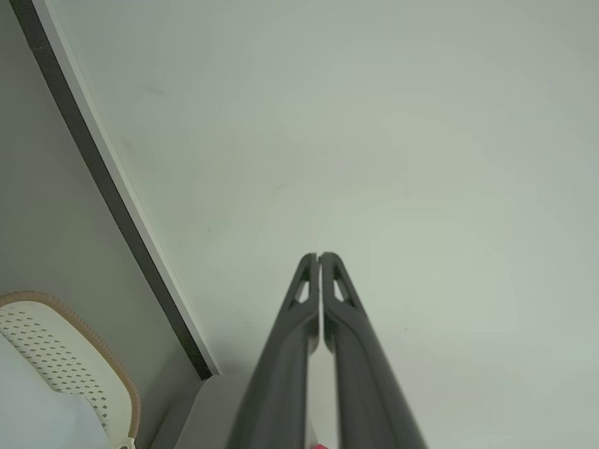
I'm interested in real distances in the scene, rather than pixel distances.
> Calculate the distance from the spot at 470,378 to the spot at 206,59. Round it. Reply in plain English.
About 95 centimetres apart.
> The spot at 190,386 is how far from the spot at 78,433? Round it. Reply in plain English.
Straight line: 41 centimetres.
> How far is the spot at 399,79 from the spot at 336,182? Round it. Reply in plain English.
Best guess: 20 centimetres.
